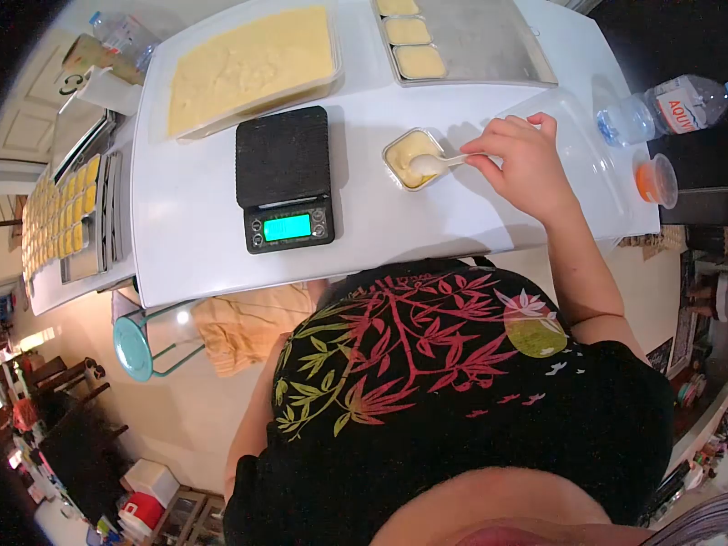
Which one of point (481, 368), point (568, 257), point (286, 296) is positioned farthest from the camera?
point (286, 296)

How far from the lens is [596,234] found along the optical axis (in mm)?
391

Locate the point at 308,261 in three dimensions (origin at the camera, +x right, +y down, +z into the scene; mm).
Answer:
(-79, -17, 392)

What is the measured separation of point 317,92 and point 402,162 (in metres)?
0.155

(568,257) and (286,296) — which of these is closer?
(568,257)

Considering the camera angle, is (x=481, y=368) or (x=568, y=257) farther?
(x=568, y=257)

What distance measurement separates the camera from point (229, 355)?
4.123 ft

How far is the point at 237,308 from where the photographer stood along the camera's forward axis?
1240mm

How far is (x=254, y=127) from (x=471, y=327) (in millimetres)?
367

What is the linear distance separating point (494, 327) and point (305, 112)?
346 mm

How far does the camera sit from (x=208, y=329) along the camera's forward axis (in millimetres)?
1272

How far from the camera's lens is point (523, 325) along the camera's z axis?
19.4 centimetres

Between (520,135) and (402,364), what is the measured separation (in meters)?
0.228

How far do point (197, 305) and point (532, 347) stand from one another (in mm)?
1441

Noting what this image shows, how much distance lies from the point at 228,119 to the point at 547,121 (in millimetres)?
392

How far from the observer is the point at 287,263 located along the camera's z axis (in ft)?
1.277

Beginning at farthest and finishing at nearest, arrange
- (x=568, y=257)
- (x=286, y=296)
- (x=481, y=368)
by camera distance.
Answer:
(x=286, y=296)
(x=568, y=257)
(x=481, y=368)

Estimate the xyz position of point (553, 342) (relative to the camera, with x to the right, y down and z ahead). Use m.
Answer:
(0.149, 0.055, 0.179)

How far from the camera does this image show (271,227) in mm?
367

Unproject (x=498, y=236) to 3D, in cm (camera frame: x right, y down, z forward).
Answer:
(19.6, -5.6, 37.6)

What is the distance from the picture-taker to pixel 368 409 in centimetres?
18.2

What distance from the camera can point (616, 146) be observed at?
1.098 ft
